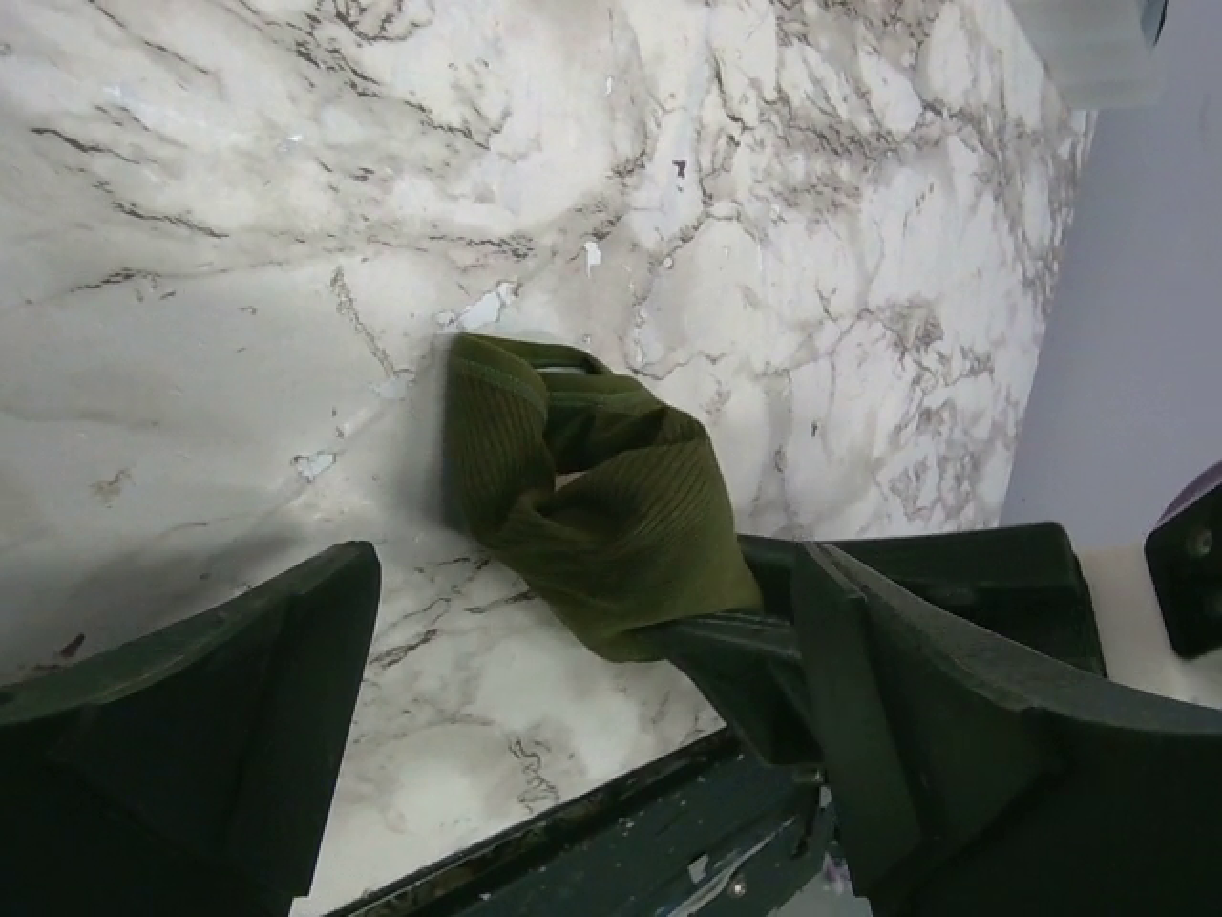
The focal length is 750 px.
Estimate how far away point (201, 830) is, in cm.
8.5
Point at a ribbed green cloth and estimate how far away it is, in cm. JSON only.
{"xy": [625, 545], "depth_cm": 17.2}
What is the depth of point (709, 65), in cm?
22.8
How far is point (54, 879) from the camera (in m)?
0.066
